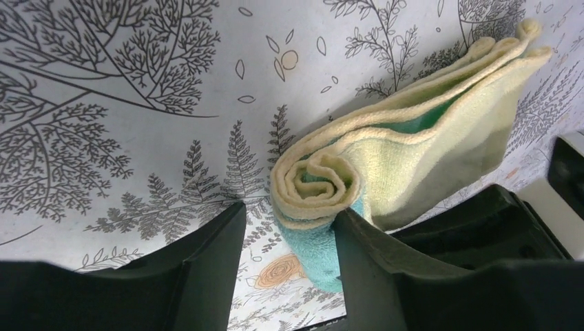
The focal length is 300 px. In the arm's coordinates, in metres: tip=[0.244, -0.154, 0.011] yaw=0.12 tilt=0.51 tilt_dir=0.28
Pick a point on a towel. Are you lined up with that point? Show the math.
Towel: pixel (383, 162)
Going straight down, the gripper lands at: (288, 207)
Gap right in the picture ~ 0.056 m
Gap up in the picture ~ 0.009 m
Picture right, in the arm's axes = (cos(yaw), sin(yaw)) = (cos(0.12), sin(0.12)) = (0.993, 0.120)
Picture up, in the arm's axes = (-sin(yaw), cos(yaw)) = (-0.120, 0.993)
Move = gap right * picture right + gap up * picture up = 0.056 * (0.993, 0.120) + 0.009 * (-0.120, 0.993) = (0.055, 0.016) m
Goal = tip + move = (0.244, -0.154) + (0.055, 0.016) = (0.299, -0.138) m
Distance to move = sqrt(0.055**2 + 0.016**2) = 0.057 m
Lined up (within 0.02 m)? 0.057 >= 0.02, so no
